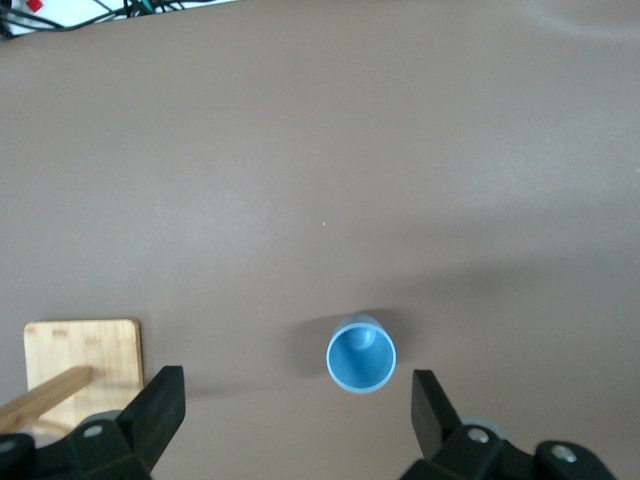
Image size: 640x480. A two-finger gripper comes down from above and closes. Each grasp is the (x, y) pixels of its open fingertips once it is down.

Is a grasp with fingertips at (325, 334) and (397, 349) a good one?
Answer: Yes

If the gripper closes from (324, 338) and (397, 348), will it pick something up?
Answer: Yes

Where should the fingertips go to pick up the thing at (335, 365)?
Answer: [[323, 358], [396, 343]]

